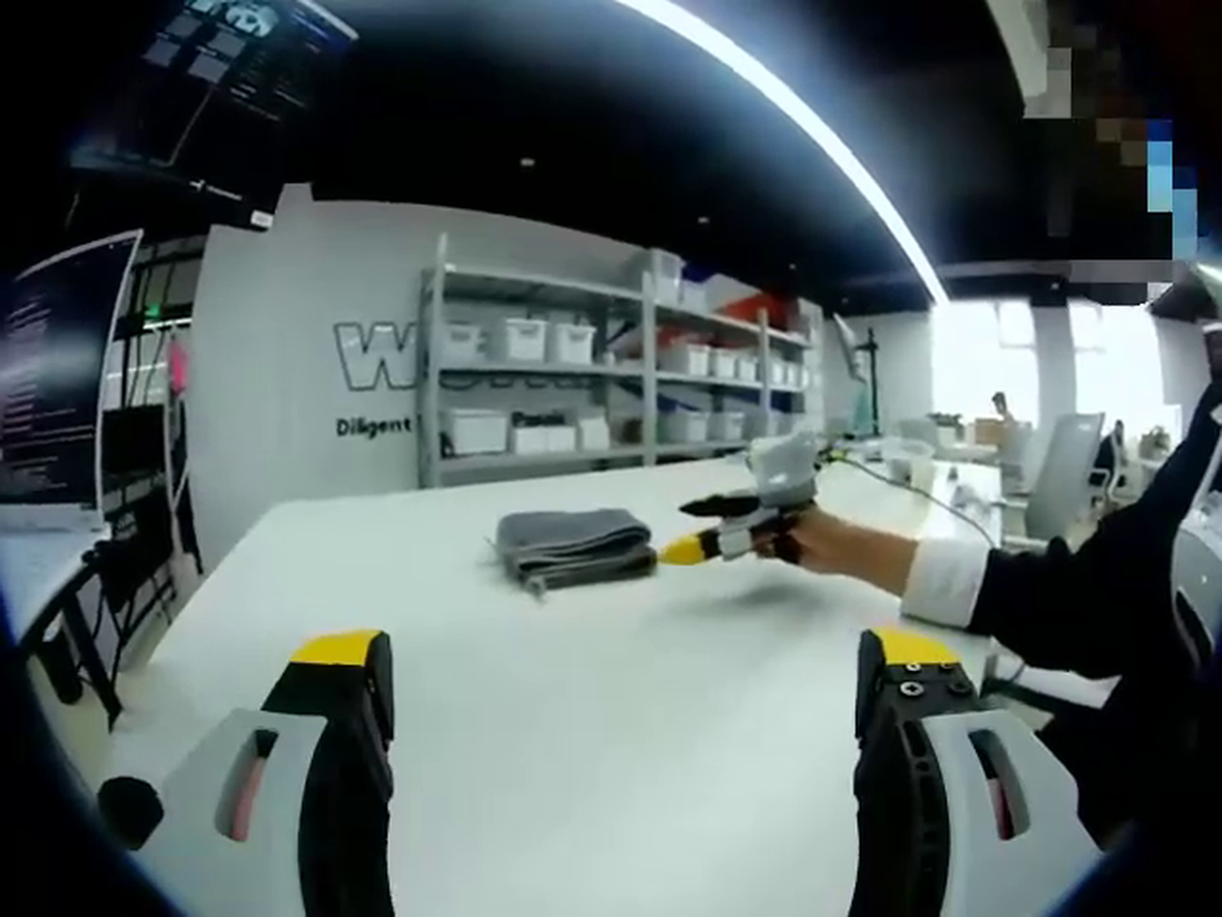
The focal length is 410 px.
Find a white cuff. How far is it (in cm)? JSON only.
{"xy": [948, 564], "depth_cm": 28.2}
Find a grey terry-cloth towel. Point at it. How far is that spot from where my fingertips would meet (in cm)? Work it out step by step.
Where the fingertips would meet: at (610, 612), depth ≈ 12.4 cm
Grey terry-cloth towel: at (548, 549), depth ≈ 45.2 cm
Ahead = object depth − fingertip depth = 45.2 − 12.4 = 32.8 cm
Right of the fingertips ≈ -7.7 cm
Down from the fingertips ≈ 5.6 cm
Total distance = √(ahead² + right² + down²) = √(32.8² + (-7.7)² + 5.6²) = 34.2 cm
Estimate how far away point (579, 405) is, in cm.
328.5
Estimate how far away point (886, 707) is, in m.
0.060
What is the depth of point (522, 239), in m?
2.855
